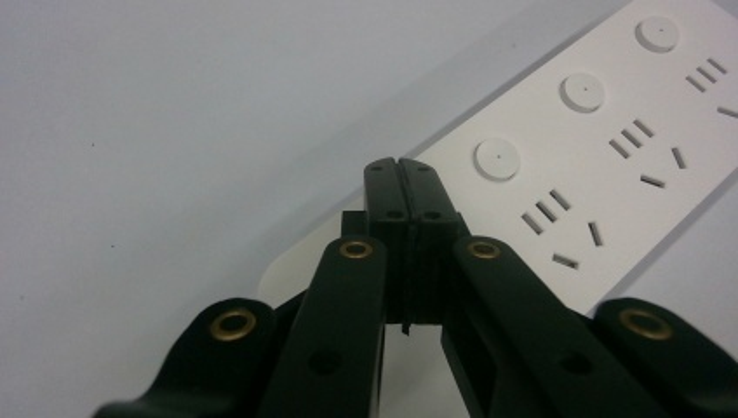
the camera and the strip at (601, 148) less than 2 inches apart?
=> No
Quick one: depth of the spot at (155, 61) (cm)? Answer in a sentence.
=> From the viewpoint of this photo, the spot at (155, 61) is 16.9 centimetres away.
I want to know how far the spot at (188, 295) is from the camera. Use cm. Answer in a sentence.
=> The distance from the camera to the spot at (188, 295) is 13.6 centimetres.
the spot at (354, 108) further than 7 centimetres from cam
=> Yes
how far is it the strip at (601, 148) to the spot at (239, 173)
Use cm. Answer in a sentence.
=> The 3D distance between the strip at (601, 148) and the spot at (239, 173) comes to 13.2 centimetres.
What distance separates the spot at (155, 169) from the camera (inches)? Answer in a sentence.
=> The spot at (155, 169) has a depth from the camera of 6.0 inches.
